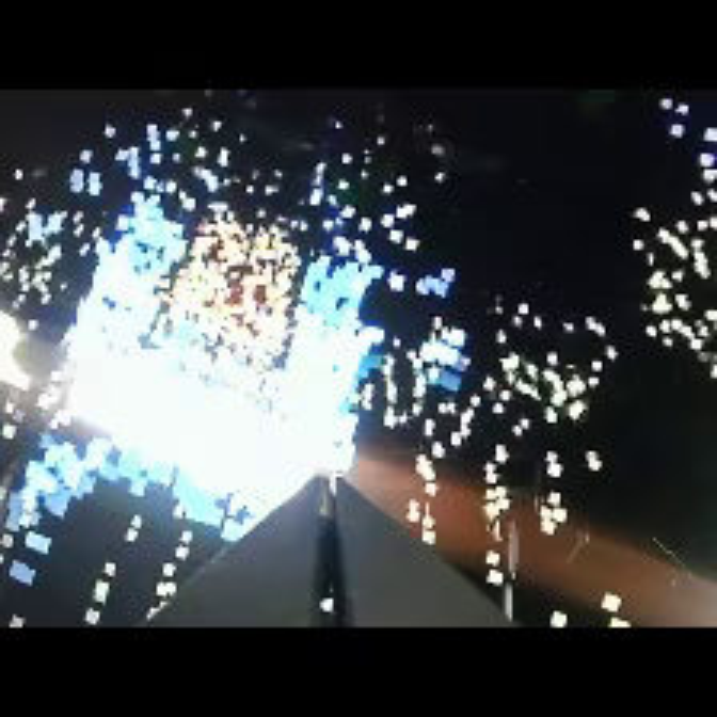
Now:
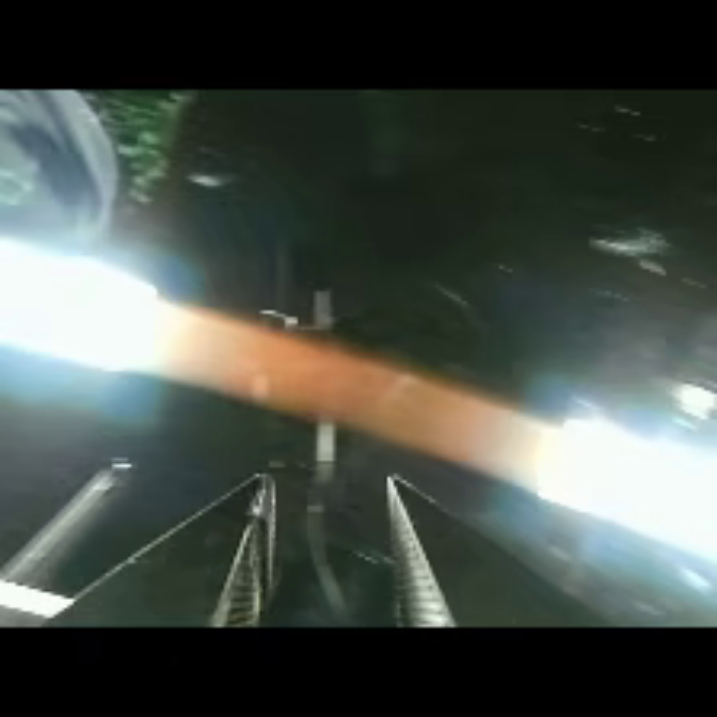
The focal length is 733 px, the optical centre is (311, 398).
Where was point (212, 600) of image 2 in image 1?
on the gripper
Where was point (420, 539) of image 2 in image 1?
on the gripper
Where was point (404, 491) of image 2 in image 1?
on the gripper
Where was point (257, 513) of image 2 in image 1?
on the gripper
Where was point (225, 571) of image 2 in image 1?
on the gripper
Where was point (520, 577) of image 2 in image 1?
on the gripper
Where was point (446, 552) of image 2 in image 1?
on the gripper
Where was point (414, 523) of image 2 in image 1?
on the gripper
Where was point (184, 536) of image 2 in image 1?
on the gripper
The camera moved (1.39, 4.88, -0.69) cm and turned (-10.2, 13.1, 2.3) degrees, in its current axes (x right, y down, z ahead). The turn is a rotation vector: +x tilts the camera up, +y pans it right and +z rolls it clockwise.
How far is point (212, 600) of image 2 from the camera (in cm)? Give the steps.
Same point in image 1: it moves with the camera, so can't triangulate
Estimated depth ≈ 13.0 cm
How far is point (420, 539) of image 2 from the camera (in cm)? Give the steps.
Same point in image 1: it moves with the camera, so can't triangulate
Estimated depth ≈ 16.1 cm
